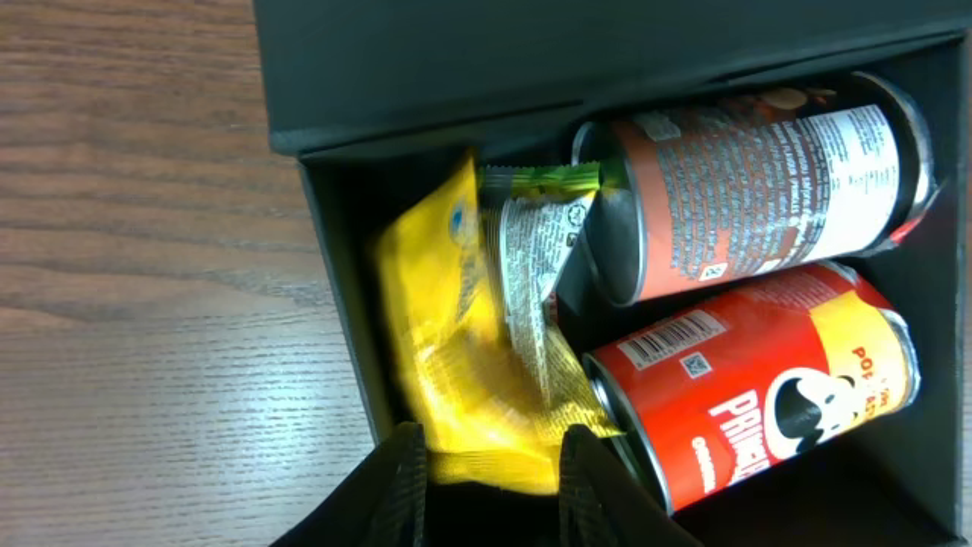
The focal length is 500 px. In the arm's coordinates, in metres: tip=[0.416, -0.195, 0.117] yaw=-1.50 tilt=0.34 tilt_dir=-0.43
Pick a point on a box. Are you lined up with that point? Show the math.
Box: at (413, 81)
Going straight down, the gripper lands at: (452, 346)
Offset right in the image ≈ -0.013 m
Offset up in the image ≈ 0.076 m
Image right, in the arm's axes = (cos(yaw), sin(yaw)) = (cos(-1.50), sin(-1.50)) = (0.071, -0.997)
Image up, in the arm's axes = (-sin(yaw), cos(yaw)) = (0.997, 0.071)
Move = offset right × image right + offset up × image up = -0.013 × (0.071, -0.997) + 0.076 × (0.997, 0.071) = (0.075, 0.018) m
Target = tip + move = (0.416, -0.195) + (0.075, 0.018) = (0.491, -0.177) m
Length of the move = √(0.075² + 0.018²) = 0.077 m
Lined up (within 0.02 m)? 0.077 ≥ 0.02, so no
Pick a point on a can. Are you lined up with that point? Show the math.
Can: at (778, 365)
Going straight down, the gripper lands at: (452, 346)
Offset right in the image ≈ 0.110 m
Offset up in the image ≈ -0.008 m
Image right, in the arm's axes = (cos(yaw), sin(yaw)) = (cos(-1.50), sin(-1.50)) = (0.071, -0.997)
Image up, in the arm's axes = (-sin(yaw), cos(yaw)) = (0.997, 0.071)
Move = offset right × image right + offset up × image up = 0.110 × (0.071, -0.997) + (-0.008) × (0.997, 0.071) = (0.000, -0.110) m
Target = tip + move = (0.416, -0.195) + (0.000, -0.110) = (0.416, -0.305) m
Length of the move = √(0.000² + (-0.110)²) = 0.110 m
Lined up (within 0.02 m)? 0.110 ≥ 0.02, so no
